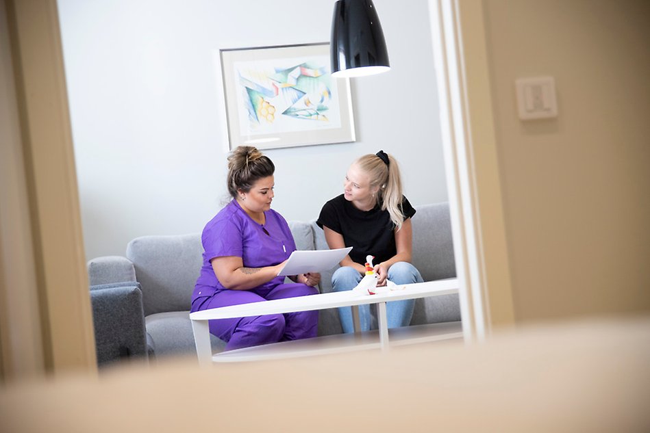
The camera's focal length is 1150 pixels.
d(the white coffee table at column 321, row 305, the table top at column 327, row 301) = 0.07 m
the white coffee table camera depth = 4.21 m
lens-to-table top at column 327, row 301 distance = 4.28 m
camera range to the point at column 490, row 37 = 3.22 m
